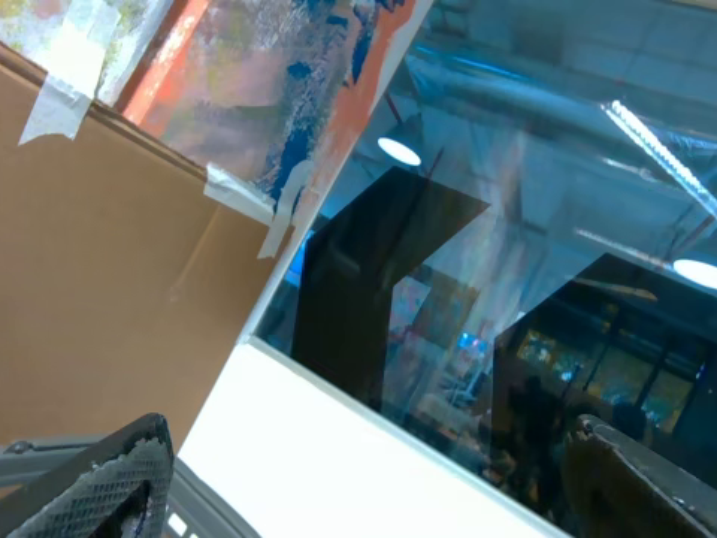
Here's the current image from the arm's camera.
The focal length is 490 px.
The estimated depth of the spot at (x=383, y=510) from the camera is 81.2 cm.
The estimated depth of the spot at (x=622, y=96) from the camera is 80.9 cm.
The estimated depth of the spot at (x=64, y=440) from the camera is 49.8 cm.
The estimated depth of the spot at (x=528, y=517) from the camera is 75.5 cm.
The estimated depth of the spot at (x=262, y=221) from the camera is 83.6 cm.
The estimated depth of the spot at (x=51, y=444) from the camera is 48.4 cm.
